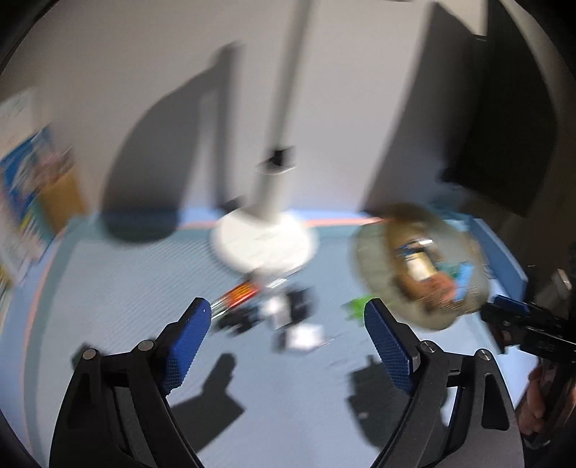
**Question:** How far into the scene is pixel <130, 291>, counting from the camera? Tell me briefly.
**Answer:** Looks like 236 millimetres.

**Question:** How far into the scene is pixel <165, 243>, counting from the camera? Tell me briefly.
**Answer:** Looks like 308 millimetres.

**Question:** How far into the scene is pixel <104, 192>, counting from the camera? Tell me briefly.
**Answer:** Looks like 314 millimetres.

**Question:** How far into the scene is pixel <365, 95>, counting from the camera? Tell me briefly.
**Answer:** Looks like 312 millimetres.

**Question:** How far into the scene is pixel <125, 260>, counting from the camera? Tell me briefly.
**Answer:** Looks like 266 millimetres.

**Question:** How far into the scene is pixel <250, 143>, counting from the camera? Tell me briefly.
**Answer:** Looks like 342 millimetres.

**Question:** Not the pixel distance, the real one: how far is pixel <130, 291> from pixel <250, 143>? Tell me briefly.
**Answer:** Around 292 millimetres, point to point.

